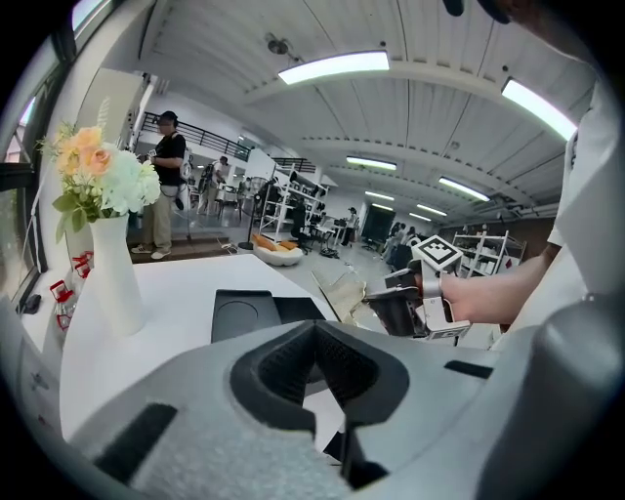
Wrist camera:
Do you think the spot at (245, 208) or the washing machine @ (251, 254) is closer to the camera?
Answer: Not in the image.
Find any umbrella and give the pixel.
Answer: Not found.
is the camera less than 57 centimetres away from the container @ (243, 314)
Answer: Yes.
